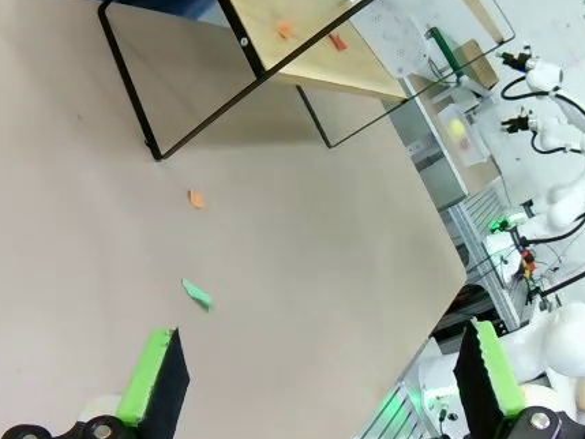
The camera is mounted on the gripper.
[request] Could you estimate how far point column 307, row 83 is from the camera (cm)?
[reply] 49.9 cm
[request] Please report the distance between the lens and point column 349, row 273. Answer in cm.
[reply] 70.7 cm
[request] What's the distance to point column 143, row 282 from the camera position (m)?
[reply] 0.421 m
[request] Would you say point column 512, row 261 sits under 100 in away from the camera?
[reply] yep
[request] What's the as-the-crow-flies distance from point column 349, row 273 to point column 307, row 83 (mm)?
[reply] 308 mm
